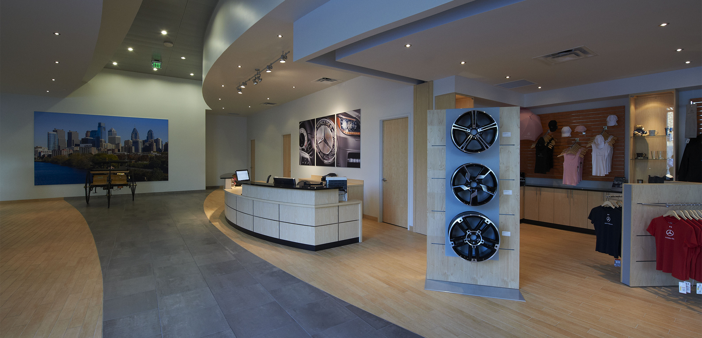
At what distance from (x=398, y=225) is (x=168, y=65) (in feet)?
28.9

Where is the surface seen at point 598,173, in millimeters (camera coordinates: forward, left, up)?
(6098, -4860, -92)

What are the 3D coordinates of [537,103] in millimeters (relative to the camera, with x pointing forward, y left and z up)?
(6633, -3983, 1397)

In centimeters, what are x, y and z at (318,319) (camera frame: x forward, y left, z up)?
(278, 29, -134)

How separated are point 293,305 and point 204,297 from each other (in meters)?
0.96

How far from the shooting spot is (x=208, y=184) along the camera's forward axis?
1390cm

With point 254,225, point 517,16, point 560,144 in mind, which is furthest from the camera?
point 560,144

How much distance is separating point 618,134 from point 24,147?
1554 cm

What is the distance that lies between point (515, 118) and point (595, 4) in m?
1.15

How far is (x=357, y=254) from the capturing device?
15.4 ft

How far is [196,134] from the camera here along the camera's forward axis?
1188 centimetres

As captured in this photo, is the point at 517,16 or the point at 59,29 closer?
the point at 517,16

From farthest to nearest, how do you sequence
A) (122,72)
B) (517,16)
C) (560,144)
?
1. (122,72)
2. (560,144)
3. (517,16)

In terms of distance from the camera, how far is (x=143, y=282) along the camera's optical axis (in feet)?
11.7

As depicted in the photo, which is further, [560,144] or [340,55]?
[560,144]

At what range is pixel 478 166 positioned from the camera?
3297 mm

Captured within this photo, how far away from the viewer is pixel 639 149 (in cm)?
552

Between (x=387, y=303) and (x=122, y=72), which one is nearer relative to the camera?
(x=387, y=303)

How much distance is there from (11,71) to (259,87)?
5269mm

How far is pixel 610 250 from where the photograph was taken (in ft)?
13.4

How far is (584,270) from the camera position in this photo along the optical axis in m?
4.13

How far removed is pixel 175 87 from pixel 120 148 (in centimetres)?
280

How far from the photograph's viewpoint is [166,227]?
6312 mm
